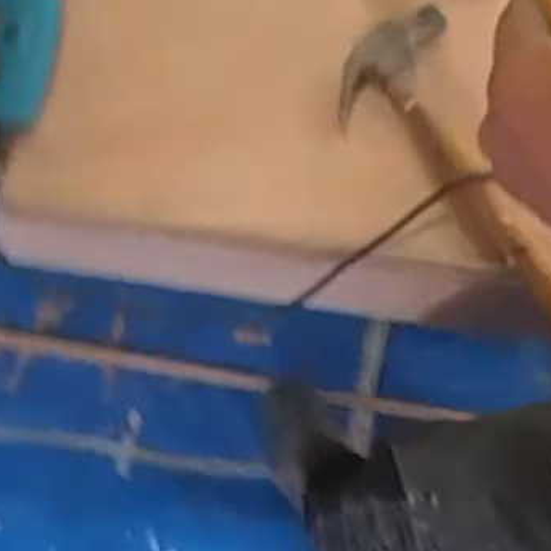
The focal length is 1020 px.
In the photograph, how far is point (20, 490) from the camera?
140.9cm

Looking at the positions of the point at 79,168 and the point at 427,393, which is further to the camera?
the point at 427,393

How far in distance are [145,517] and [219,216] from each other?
64.1cm

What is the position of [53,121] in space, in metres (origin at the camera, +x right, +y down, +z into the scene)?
(-0.185, -0.128, 0.854)

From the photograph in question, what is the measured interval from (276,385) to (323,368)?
103 mm

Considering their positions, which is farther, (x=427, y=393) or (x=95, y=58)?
(x=427, y=393)

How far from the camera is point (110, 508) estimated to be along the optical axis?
139.8cm

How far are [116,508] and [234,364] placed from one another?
267 mm

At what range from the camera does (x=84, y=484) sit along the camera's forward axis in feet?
4.648

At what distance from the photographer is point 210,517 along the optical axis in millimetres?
1373

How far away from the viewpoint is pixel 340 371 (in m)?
1.494

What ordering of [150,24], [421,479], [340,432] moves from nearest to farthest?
[421,479] < [150,24] < [340,432]

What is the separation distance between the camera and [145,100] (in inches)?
35.02

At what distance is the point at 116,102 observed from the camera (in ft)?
2.887

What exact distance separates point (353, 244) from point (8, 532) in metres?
0.774

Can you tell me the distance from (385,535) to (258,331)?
60.2cm

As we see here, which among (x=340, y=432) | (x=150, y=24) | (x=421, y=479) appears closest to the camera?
(x=421, y=479)

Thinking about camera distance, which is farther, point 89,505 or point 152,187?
point 89,505

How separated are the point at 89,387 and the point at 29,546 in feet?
0.750

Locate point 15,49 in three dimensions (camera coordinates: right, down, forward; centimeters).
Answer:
(-20.8, -18.1, 81.8)

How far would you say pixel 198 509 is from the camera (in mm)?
1382

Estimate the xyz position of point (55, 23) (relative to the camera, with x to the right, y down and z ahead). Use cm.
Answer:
(-18.0, -20.6, 83.8)

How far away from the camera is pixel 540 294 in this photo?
31.77 inches
